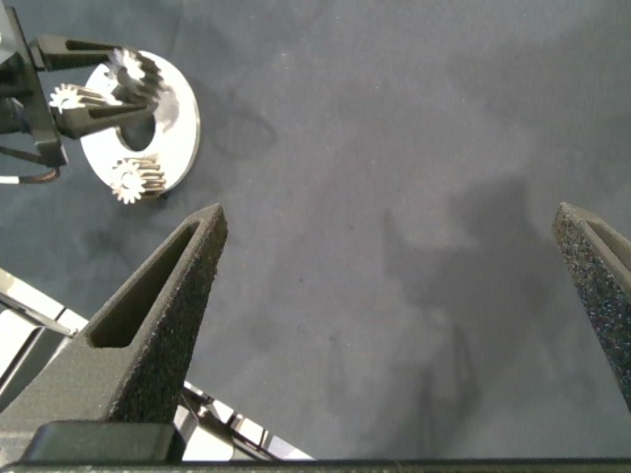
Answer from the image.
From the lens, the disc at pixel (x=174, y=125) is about 409 millimeters away.
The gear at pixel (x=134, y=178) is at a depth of 404 millimeters.
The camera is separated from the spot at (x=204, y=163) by 413 millimeters.
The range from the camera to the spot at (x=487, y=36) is 309 millimeters.
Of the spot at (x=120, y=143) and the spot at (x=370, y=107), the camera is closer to the spot at (x=370, y=107).
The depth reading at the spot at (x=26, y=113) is 313 millimeters.
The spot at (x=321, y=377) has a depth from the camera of 397 millimeters.
